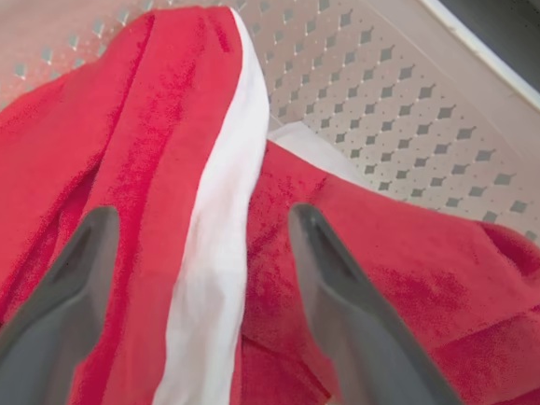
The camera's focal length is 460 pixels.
Depth reading at the surface at (23, 106)? Roughly is fine. Answer: 0.18m
I'd like the distance from the camera to the surface at (516, 282). Roughly is fine. Answer: 0.14m
Work out how far the surface at (201, 40) is from the camera's viewpoint. Roughly is fine. Answer: 0.17m
Which one is more distant from the lens: the surface at (284, 132) or the surface at (64, 76)? Answer: the surface at (284, 132)
